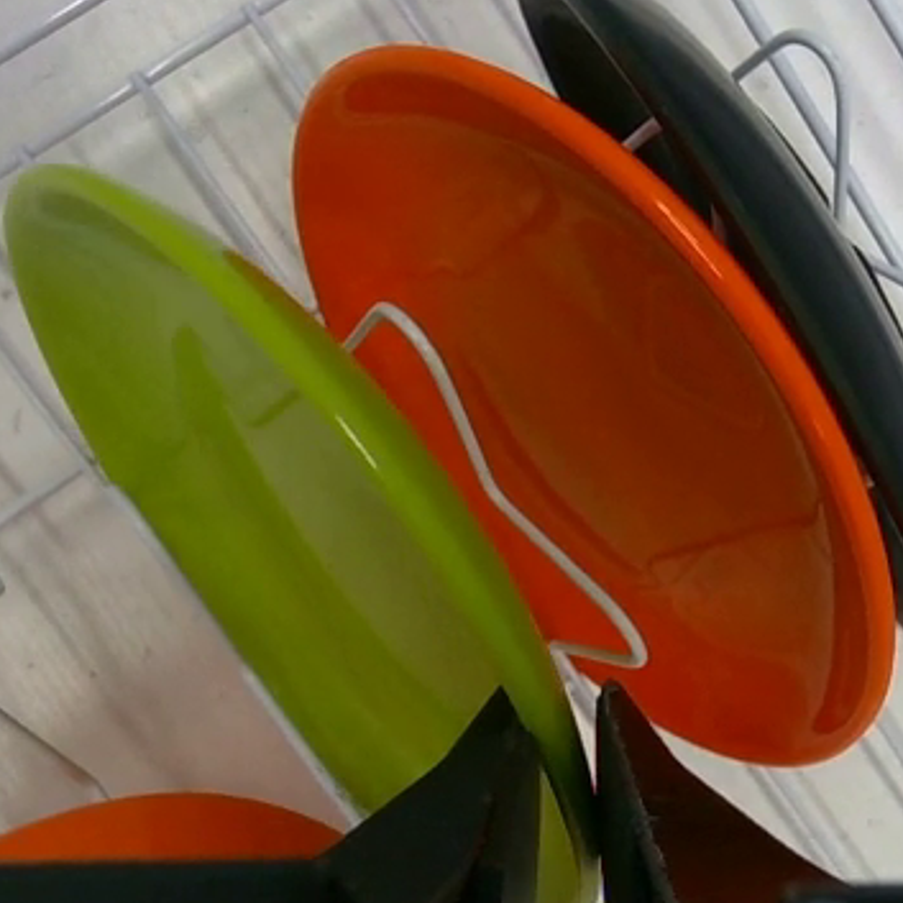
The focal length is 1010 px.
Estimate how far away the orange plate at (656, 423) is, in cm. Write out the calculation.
Real span ~ 13.3 cm
Edge pixels: (349, 59), (864, 724)
Apparent span = sqrt((864 - 349)**2 + (724 - 59)**2) = 841 px
Distance = focal length * real span / apparent span = 1010 * 13.3 / 841 = 16.0 cm
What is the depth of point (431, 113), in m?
0.15
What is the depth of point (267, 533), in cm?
20.5
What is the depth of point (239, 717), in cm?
25.6
